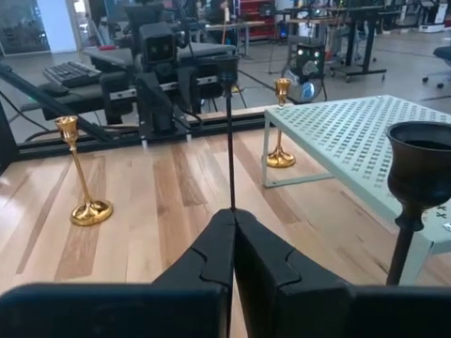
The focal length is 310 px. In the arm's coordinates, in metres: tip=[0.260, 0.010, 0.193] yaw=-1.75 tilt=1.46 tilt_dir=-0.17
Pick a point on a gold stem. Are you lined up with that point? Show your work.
Gold stem: at (73, 148)
Spot straight below the gripper: below the picture
Offset right in the picture ≈ -0.205 m
Offset up in the picture ≈ 0.313 m
Picture right, in the arm's axes = (cos(yaw), sin(yaw)) = (cos(-1.75), sin(-1.75)) = (-0.178, -0.984)
Picture up, in the arm's axes = (-sin(yaw), cos(yaw)) = (0.984, -0.178)
Move = offset right × picture right + offset up × picture up = -0.205 × (-0.178, -0.984) + 0.313 × (0.984, -0.178) = (0.344, 0.146) m
New position = tip + move = (0.260, 0.010) + (0.344, 0.146) = (0.604, 0.156) m
Distance to move = √(0.344² + 0.146²) = 0.374 m
Lined up (within 0.02 m)? 0.374 ≥ 0.02, so no
